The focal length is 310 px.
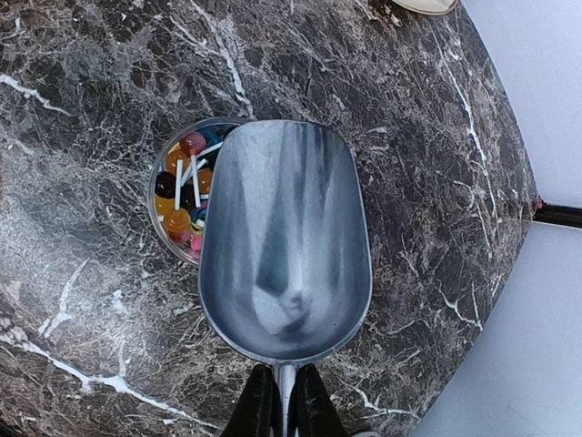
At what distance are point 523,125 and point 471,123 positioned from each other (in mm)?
203

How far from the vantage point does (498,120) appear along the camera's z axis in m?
0.371

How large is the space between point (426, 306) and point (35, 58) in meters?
0.440

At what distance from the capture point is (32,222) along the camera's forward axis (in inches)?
6.29

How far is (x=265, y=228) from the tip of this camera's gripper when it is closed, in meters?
0.061

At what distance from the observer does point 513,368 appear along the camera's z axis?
0.378 metres

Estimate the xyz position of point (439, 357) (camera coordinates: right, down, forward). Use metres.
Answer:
(0.220, 0.193, 0.368)

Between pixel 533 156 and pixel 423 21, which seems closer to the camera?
pixel 423 21

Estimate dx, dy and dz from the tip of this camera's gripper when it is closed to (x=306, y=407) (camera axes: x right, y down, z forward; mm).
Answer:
(6, -5, -26)

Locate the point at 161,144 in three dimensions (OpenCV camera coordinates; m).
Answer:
(-0.080, -0.050, 0.193)

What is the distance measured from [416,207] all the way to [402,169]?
0.044 metres

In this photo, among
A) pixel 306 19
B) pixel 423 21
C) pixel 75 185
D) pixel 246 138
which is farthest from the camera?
pixel 423 21

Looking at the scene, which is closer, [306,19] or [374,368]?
[306,19]

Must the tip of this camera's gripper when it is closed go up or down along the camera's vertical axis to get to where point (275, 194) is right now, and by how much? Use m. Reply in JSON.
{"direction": "up", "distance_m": 0.063}

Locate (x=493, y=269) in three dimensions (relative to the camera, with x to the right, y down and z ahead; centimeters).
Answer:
(32.8, 7.8, 40.4)

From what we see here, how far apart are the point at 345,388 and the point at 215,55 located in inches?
13.04

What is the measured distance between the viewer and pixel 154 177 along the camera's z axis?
19.0cm

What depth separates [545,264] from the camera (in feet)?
1.514

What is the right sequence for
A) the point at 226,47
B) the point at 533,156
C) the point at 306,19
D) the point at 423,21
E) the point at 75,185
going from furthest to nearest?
the point at 533,156, the point at 423,21, the point at 306,19, the point at 226,47, the point at 75,185

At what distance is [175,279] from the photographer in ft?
0.681

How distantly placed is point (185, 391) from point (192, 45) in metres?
0.264

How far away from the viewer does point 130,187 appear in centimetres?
18.7

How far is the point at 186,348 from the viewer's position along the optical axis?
0.709 feet

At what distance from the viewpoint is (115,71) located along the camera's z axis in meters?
0.172

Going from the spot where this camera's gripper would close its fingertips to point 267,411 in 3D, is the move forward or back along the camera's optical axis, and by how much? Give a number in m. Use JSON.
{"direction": "back", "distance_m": 0.022}

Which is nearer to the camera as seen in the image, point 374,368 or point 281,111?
point 281,111

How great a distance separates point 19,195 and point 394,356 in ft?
1.266
